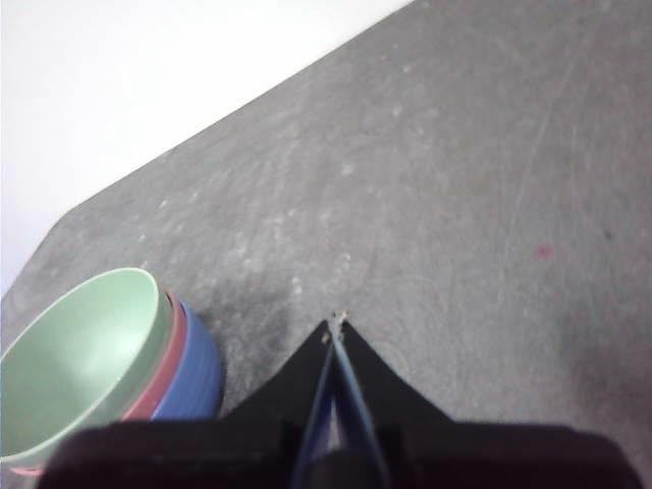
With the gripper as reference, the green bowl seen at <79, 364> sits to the left.
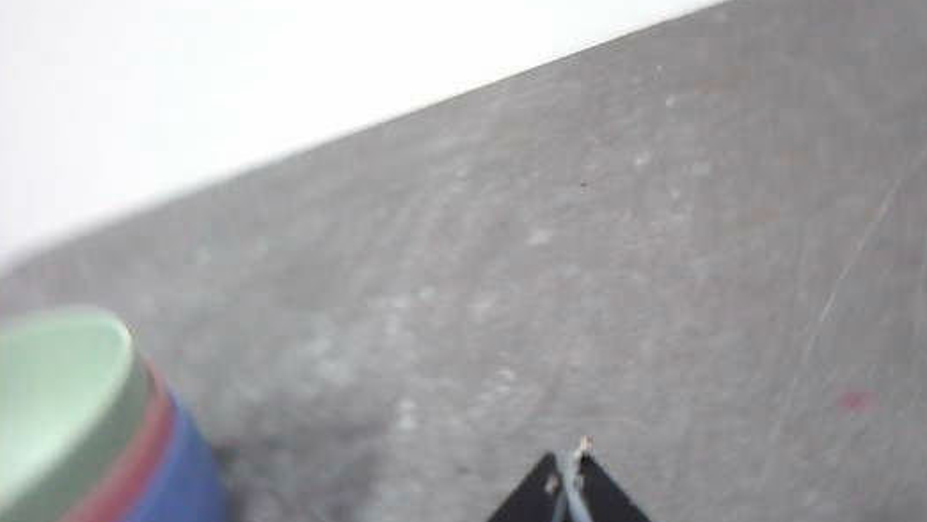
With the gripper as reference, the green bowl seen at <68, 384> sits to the left.
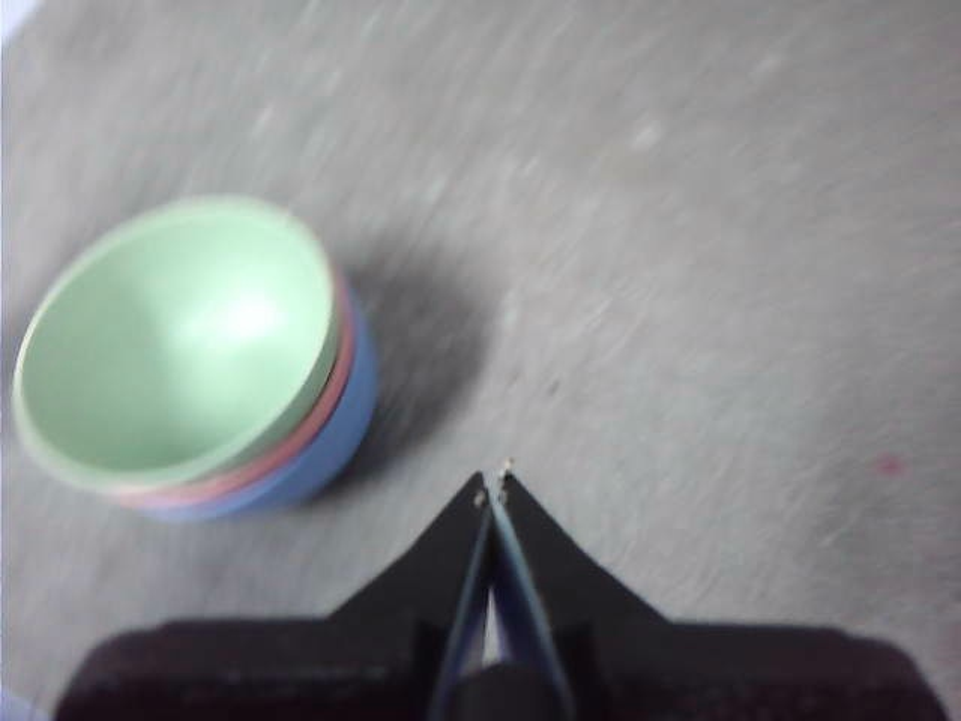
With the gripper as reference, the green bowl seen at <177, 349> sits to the left.
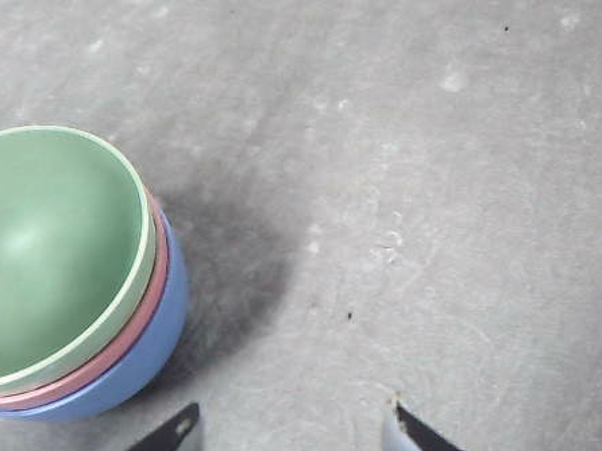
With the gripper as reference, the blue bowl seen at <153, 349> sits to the left.
